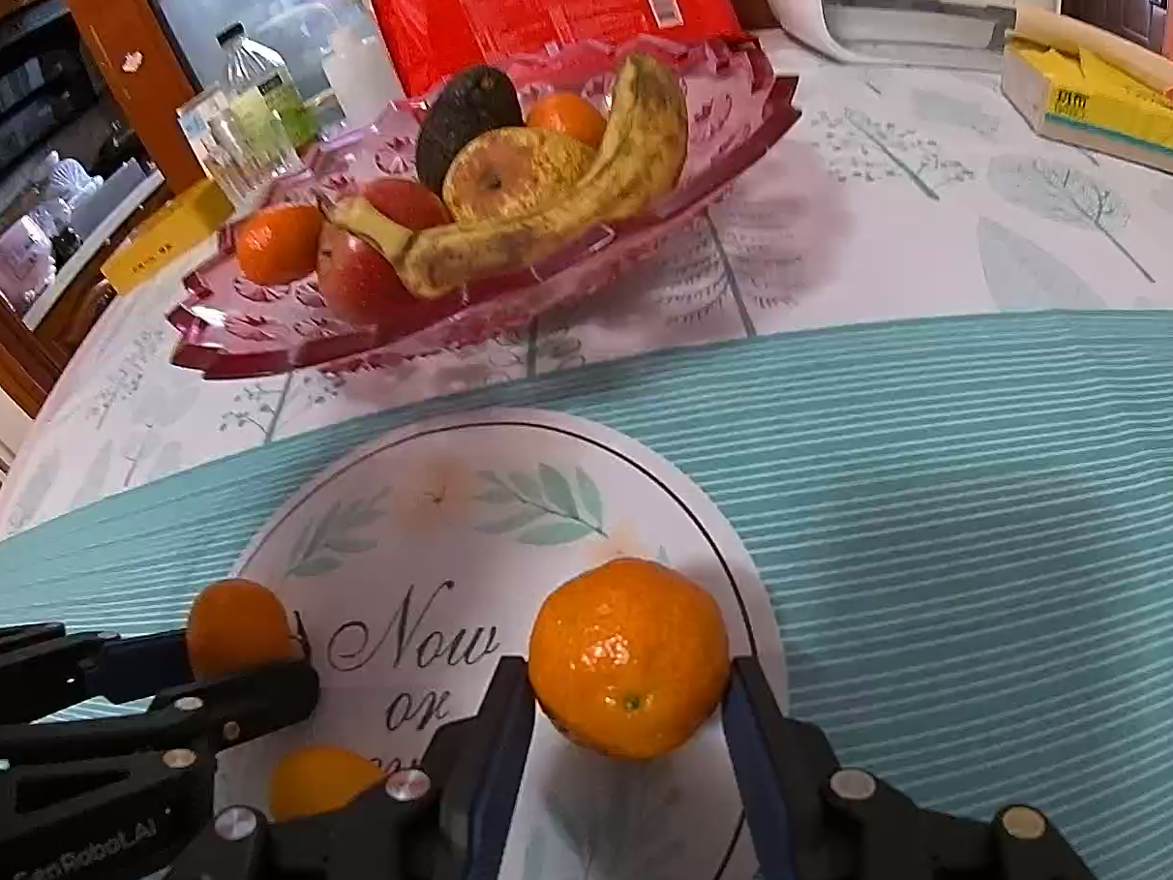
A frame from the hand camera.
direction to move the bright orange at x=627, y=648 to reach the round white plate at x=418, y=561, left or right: left
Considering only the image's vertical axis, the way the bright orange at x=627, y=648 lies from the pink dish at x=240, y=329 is down.
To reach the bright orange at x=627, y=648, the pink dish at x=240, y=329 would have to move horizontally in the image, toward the right.
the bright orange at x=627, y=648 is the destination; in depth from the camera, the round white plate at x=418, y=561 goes closer
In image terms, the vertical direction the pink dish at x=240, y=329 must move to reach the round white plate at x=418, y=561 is down.
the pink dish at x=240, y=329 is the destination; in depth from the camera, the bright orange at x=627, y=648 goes farther
